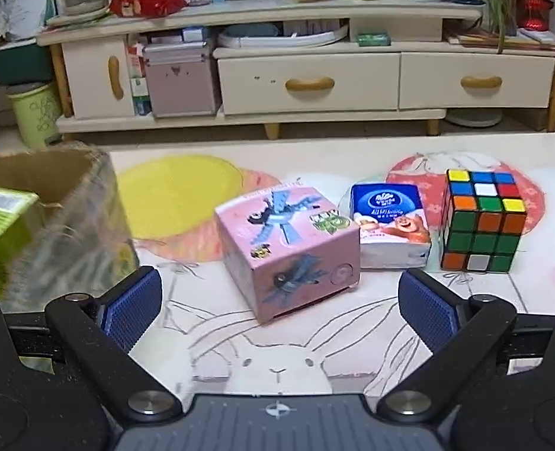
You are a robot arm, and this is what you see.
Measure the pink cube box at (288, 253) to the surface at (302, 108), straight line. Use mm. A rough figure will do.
1019 millimeters
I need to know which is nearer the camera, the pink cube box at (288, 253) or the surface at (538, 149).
The pink cube box at (288, 253)
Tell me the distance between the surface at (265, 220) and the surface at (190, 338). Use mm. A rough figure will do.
77 millimeters
